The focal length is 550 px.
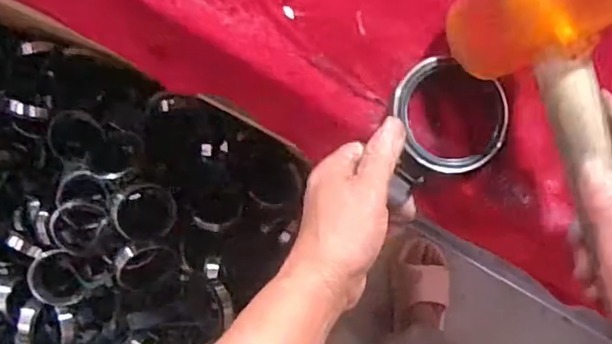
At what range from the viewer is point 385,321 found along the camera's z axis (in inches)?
39.56

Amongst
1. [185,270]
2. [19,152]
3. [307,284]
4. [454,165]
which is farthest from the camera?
[19,152]

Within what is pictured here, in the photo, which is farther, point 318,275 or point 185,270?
point 185,270

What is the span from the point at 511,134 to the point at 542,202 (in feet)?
0.161

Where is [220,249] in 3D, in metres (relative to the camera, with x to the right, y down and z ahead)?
(-0.109, 0.106, 0.757)

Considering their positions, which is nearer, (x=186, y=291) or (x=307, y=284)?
(x=307, y=284)

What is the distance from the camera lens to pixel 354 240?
0.297 metres

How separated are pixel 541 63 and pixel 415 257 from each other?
0.779 m

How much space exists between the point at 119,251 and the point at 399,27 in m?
0.479

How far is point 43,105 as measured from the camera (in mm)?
826

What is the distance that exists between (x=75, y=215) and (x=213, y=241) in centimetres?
17.1

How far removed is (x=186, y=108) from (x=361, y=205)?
531mm

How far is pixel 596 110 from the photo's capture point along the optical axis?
0.268m

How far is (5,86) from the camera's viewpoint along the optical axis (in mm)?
828

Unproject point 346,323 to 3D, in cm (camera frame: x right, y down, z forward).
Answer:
(7.8, 28.4, 100.5)

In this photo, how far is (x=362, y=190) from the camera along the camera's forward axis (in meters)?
0.305

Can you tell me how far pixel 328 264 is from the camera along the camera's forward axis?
0.296 meters

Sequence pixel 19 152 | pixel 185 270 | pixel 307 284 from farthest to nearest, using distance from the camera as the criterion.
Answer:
pixel 19 152, pixel 185 270, pixel 307 284

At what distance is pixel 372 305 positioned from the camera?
1.012 meters

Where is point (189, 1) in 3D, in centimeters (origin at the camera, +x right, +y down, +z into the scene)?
(-6.4, -9.8, 35.8)

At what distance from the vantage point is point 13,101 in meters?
0.822

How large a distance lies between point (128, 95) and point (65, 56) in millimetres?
104

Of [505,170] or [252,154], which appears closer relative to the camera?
[505,170]
